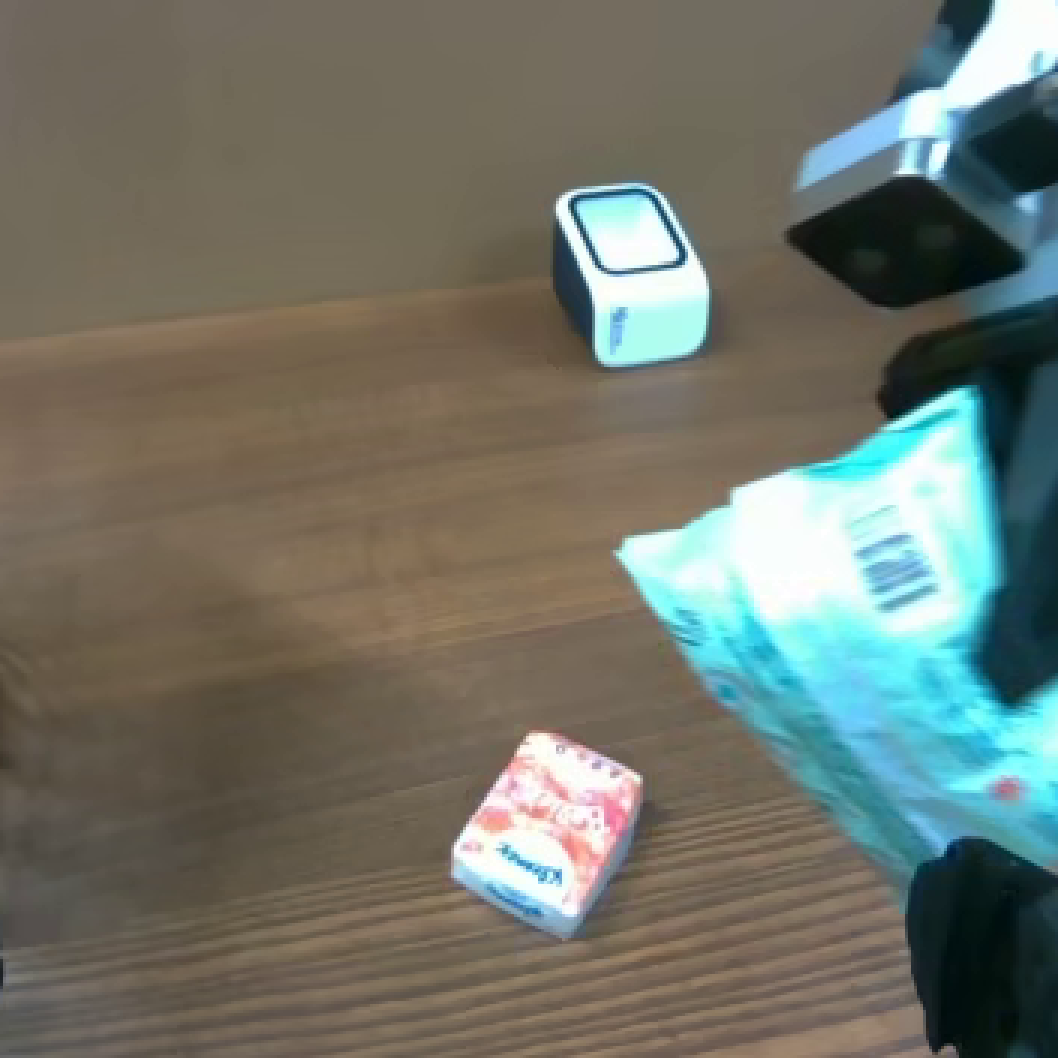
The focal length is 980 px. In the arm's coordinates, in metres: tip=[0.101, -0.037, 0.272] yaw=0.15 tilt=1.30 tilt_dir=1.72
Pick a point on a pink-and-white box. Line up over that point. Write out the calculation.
Pink-and-white box: pixel (542, 843)
Going straight down, the gripper lands: below the image
Error right in the image ~ 0.030 m
Error up in the image ~ 0.165 m
Image right, in the arm's axes = (cos(yaw), sin(yaw)) = (cos(0.15), sin(0.15)) = (0.989, 0.149)
Image up, in the arm's axes = (-sin(yaw), cos(yaw)) = (-0.149, 0.989)
Move = error right * image right + error up * image up = 0.030 * (0.989, 0.149) + 0.165 * (-0.149, 0.989) = (0.005, 0.168) m
Goal = tip + move = (0.101, -0.037) + (0.005, 0.168) = (0.106, 0.131) m
Distance to move = sqrt(0.005**2 + 0.168**2) = 0.168 m
Lined up before the move (within 0.02 m)? 0.168 >= 0.02, so no
